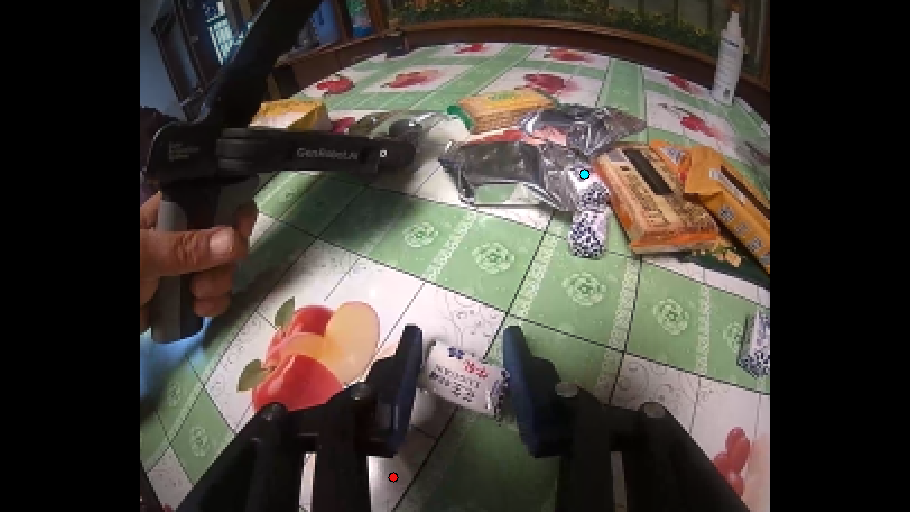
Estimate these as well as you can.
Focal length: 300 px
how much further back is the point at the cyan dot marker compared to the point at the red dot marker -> 0.082 metres
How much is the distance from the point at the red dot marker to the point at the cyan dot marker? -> 0.201 metres
